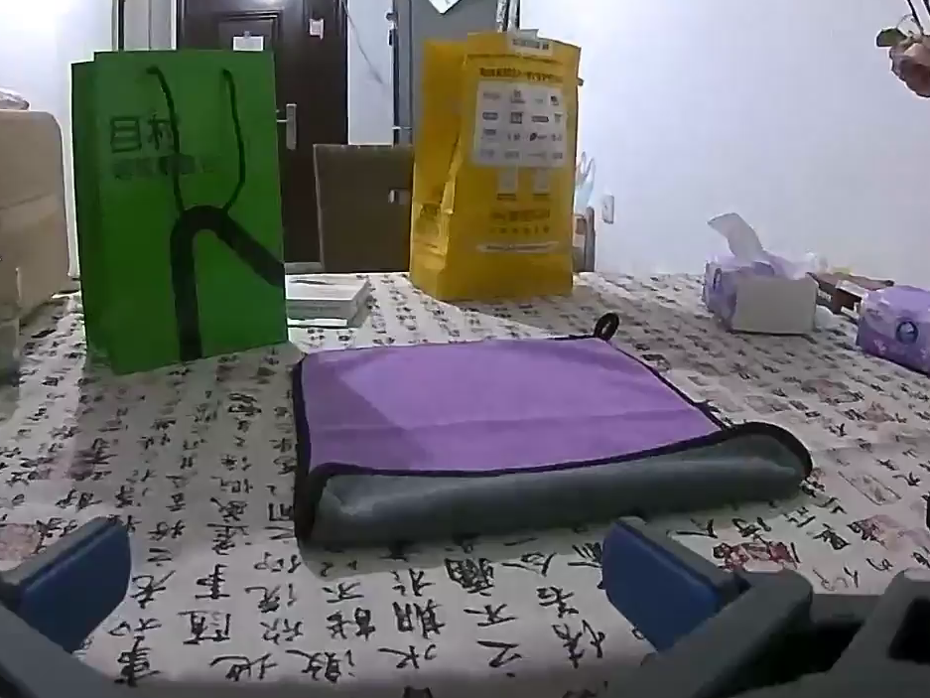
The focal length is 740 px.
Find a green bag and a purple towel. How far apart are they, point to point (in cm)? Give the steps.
Green bag: pixel (183, 196), depth ~ 60.3 cm
Purple towel: pixel (490, 405), depth ~ 51.5 cm
Difference in the image plane ~ 29.4 cm
Depth difference = 60.3 - 51.5 = 8.8 cm
Distance = sqrt(difference in the image plane**2 + depth difference**2) = sqrt(29.4**2 + 8.8**2) = 30.7 cm
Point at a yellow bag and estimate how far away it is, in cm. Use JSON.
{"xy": [495, 166], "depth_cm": 79.8}
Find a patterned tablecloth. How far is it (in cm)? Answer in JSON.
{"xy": [193, 476], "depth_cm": 41.9}
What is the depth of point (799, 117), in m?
1.19
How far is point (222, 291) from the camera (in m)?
0.64
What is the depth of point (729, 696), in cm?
6.7
